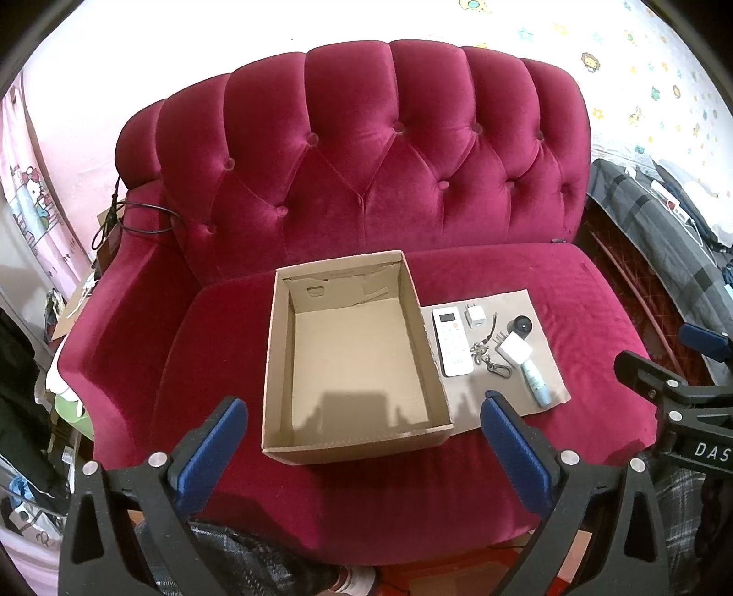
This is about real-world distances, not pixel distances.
point x=359, y=84 distance from point x=217, y=241:
47.5 cm
point x=509, y=530 to point x=241, y=460 straight line:
41.4 cm
camera range to point x=509, y=530:
27.2 cm
point x=400, y=464 to point x=371, y=543 straight line:
12.4 cm
proximity winner point x=359, y=84 vs point x=217, y=241:
Point x=359, y=84
camera depth of point x=345, y=292:
51.4 cm
point x=400, y=464 camera distance:
35.8 cm
